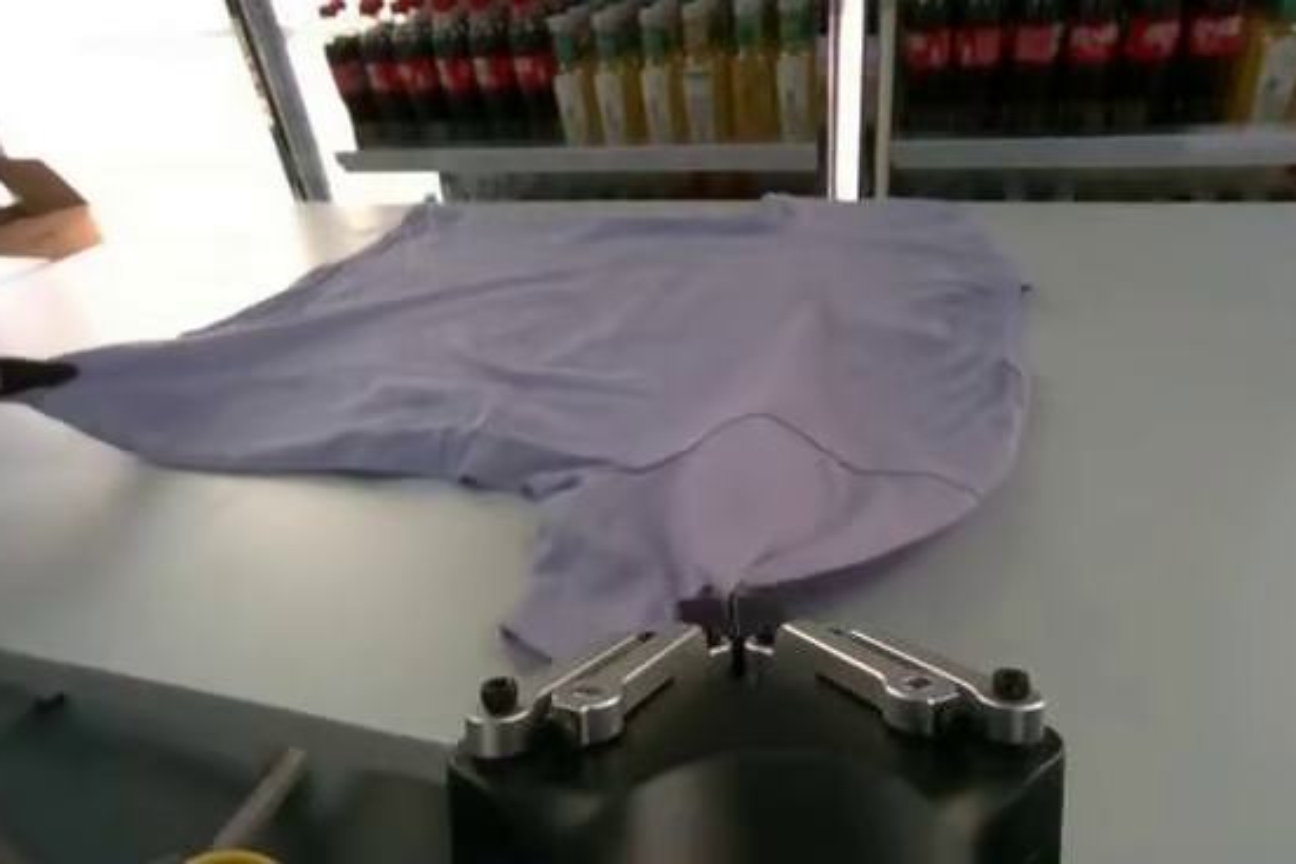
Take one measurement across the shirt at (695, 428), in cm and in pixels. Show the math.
Physical span: about 51.3 cm
Opposite edges: (95, 437), (1022, 424)
Apparent span = sqrt((1022 - 95)^2 + (437 - 424)^2) = 927 px
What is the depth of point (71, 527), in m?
0.388
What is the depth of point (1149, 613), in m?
0.290
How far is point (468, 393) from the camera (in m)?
0.456
